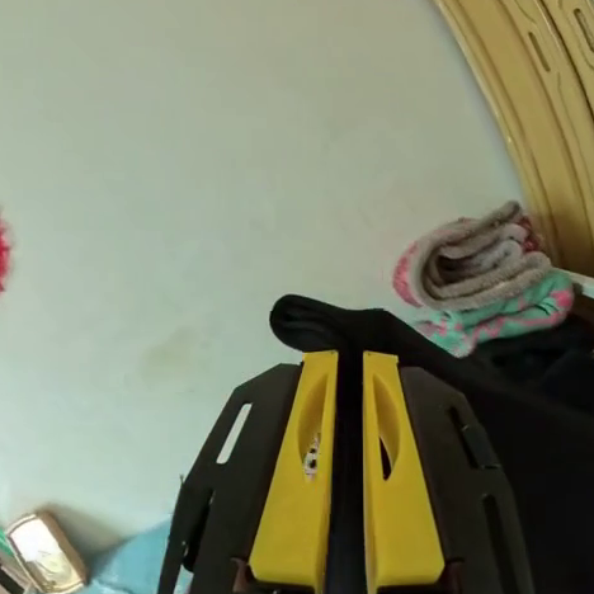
- Please compute the straight-line distance between pixel (61, 166) and pixel (249, 270). Use m. Just the number.
= 0.569
- In the actual world, pixel (79, 389) is how far from pixel (27, 329), in m? Just the number.
= 0.231
- distance from camera to pixel (27, 329), in m? Just the number.
= 0.872
- Tell me how far it is between pixel (65, 161) and pixel (255, 79). Use m. Just the number.
= 0.508
